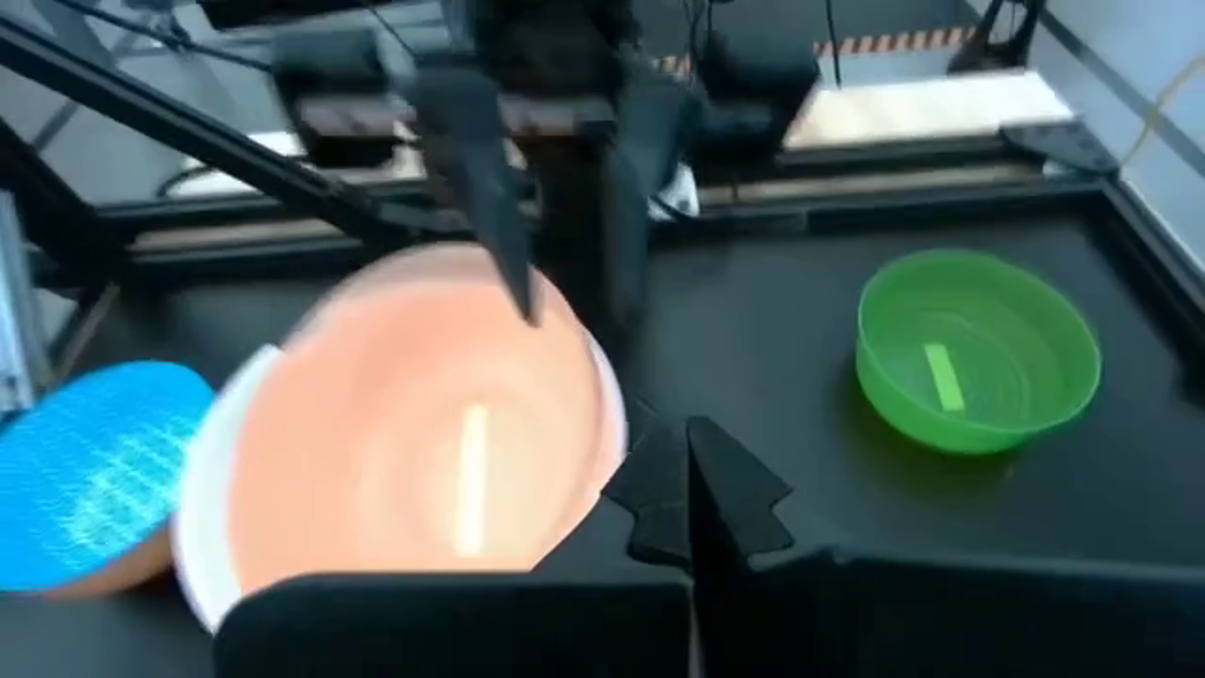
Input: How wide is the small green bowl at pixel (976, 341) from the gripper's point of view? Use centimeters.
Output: That'd be about 12cm.
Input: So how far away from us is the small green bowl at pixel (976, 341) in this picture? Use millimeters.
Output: Its depth is about 373mm.
